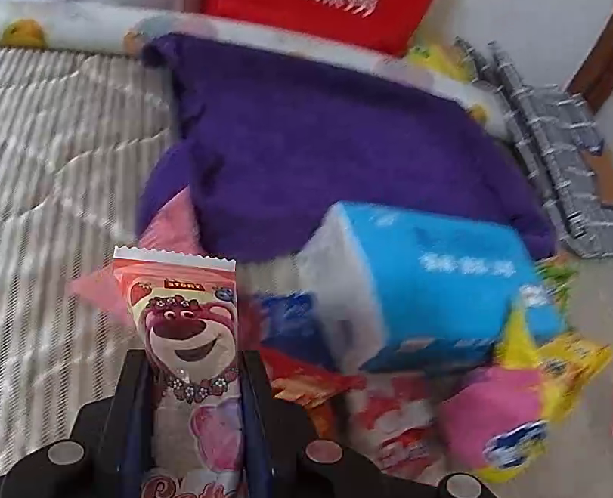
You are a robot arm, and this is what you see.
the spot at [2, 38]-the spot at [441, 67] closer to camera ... spot at [2, 38]
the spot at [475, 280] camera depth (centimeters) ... 25
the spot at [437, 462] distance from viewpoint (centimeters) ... 22
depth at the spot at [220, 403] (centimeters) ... 10
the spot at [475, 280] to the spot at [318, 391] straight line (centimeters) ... 11
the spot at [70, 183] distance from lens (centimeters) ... 26
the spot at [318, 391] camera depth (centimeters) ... 20
